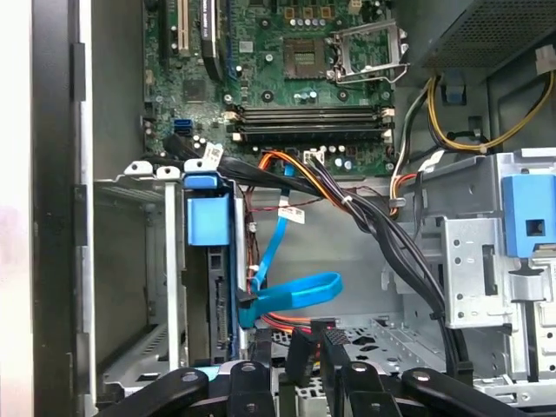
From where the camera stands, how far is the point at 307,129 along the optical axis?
0.317m

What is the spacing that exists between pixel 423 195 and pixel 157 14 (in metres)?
0.304

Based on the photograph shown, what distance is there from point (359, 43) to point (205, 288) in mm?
287

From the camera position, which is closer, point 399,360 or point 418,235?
point 399,360

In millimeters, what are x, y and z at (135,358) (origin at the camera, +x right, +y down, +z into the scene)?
(-92, 95, 223)

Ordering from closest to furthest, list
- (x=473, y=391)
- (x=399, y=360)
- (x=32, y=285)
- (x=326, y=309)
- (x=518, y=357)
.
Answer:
(x=473, y=391)
(x=32, y=285)
(x=518, y=357)
(x=399, y=360)
(x=326, y=309)

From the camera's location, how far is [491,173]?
20.1 cm

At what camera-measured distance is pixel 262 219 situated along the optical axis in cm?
34.8

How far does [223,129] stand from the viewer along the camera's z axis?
33.5cm

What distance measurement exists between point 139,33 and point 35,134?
201 millimetres

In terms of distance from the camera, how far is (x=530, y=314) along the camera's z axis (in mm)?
192

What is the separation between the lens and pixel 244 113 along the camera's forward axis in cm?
32.8

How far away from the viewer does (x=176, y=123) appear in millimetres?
327

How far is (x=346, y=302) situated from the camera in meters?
0.350

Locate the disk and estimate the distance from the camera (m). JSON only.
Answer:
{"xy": [208, 278], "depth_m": 0.195}

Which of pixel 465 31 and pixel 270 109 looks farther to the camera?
pixel 270 109

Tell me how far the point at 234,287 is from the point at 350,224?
188mm

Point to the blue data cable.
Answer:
(296, 293)

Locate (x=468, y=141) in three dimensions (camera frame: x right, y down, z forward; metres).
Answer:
(0.200, -0.074, 0.354)
